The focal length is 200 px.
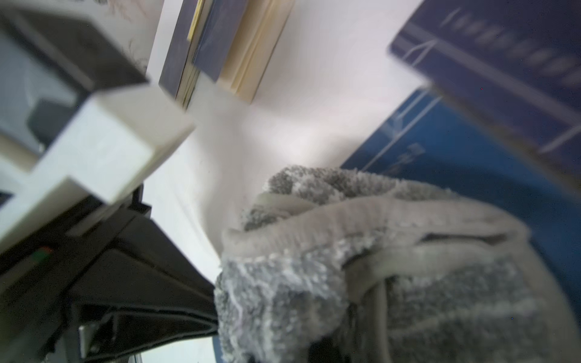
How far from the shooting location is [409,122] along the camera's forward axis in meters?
0.077

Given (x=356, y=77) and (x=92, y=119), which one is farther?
(x=356, y=77)

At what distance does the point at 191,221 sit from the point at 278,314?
0.156m

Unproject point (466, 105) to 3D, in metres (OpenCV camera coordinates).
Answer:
(0.057, -0.023, 0.065)

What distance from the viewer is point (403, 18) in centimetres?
8.2

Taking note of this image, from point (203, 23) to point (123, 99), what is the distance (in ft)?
0.605

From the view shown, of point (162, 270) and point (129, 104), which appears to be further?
point (162, 270)

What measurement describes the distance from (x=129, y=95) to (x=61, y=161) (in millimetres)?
27

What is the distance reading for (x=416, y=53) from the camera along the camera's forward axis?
0.075 meters

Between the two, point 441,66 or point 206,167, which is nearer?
point 441,66

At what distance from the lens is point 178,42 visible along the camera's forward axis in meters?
0.238

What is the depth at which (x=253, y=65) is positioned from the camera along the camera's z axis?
0.143 m

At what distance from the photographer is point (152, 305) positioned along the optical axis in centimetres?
9.3

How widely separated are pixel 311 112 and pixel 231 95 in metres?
0.090

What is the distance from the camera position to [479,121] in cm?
6.3

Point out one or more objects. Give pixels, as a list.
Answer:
- cloth [377,266]

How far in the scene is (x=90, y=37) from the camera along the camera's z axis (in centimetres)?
6.5

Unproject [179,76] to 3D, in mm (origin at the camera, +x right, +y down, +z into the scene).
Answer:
(-122, -110, 227)
